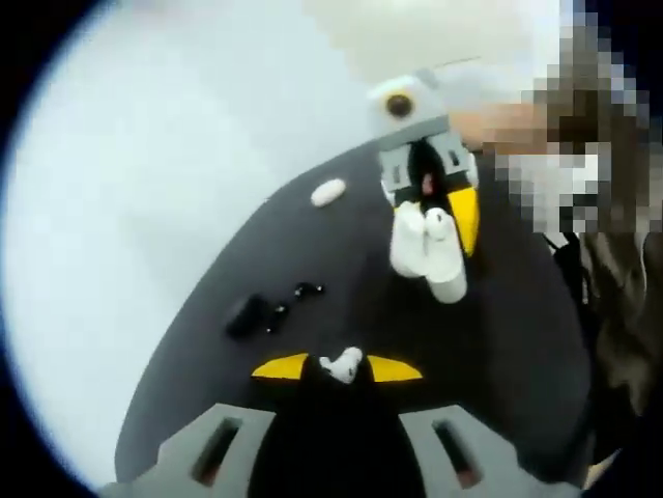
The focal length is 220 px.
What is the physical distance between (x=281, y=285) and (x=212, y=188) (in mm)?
562

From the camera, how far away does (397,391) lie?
0.242 ft

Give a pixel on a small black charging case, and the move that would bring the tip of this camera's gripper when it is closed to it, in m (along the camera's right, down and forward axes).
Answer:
(246, 314), offset (-0.098, 0.013, 0.095)

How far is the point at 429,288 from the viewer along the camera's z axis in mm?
140

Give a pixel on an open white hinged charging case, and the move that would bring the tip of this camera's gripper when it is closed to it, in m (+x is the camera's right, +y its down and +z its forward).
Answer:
(427, 249), offset (0.057, -0.055, 0.002)

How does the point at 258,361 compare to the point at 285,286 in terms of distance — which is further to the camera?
the point at 285,286

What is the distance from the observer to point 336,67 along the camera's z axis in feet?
1.611

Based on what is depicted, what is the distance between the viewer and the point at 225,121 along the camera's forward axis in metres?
0.660

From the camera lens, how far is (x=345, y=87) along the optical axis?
1.763 feet

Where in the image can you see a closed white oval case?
(328, 192)

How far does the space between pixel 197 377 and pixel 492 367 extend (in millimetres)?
298

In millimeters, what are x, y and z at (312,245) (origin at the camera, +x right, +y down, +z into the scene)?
(-33, -14, 283)

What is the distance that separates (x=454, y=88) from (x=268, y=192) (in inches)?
29.90

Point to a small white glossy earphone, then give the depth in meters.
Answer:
(343, 363), 0.118 meters

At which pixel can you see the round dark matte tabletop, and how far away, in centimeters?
[207,342], 25.0 centimeters

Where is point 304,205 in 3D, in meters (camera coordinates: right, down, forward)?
(-0.070, -0.104, 0.441)

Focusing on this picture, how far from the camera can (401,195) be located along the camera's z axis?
0.603 ft

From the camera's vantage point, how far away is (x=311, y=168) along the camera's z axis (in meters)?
0.788

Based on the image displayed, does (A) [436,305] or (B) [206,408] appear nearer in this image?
(A) [436,305]

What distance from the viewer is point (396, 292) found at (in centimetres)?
15.5

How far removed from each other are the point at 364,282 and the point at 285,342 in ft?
0.281

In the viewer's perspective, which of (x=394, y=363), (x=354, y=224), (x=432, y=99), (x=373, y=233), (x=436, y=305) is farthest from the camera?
(x=354, y=224)
